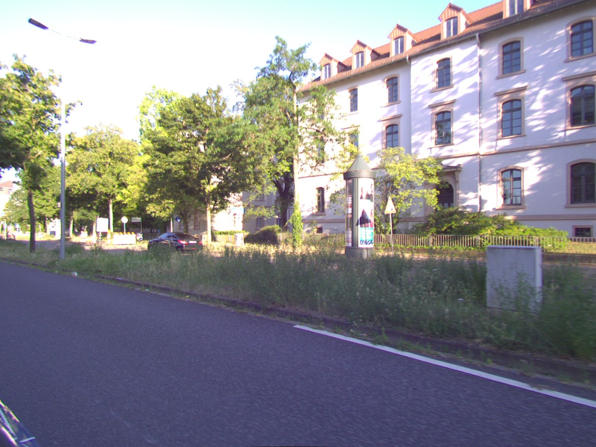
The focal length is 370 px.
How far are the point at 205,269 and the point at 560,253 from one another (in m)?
16.0

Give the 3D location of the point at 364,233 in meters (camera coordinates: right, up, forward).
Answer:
(3.38, -0.49, 18.95)

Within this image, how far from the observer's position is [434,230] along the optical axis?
69.1 feet

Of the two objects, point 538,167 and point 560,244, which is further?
point 538,167

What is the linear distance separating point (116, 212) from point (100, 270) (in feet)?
179

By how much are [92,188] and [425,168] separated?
4241 cm

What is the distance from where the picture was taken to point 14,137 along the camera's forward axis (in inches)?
647

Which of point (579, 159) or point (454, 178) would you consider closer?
point (579, 159)

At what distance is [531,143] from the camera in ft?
72.2

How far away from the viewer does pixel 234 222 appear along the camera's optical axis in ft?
154

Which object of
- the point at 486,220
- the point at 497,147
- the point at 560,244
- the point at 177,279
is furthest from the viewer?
the point at 497,147

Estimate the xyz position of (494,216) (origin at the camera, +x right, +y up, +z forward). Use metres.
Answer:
(12.18, 0.42, 23.21)

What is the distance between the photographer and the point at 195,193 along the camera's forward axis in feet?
103

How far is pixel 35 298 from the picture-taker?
25.4 feet

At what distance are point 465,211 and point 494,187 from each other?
3962mm

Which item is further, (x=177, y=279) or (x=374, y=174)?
(x=374, y=174)

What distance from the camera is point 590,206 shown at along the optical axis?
20.2 metres

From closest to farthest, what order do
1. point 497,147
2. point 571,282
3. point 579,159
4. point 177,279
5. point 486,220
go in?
point 571,282
point 177,279
point 486,220
point 579,159
point 497,147

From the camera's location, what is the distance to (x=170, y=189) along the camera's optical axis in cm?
3295

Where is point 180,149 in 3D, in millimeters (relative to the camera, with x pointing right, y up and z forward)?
(-9157, 5568, 28771)

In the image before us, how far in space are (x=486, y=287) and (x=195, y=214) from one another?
1702 inches

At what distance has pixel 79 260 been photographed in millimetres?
13392

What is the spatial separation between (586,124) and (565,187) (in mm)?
3447
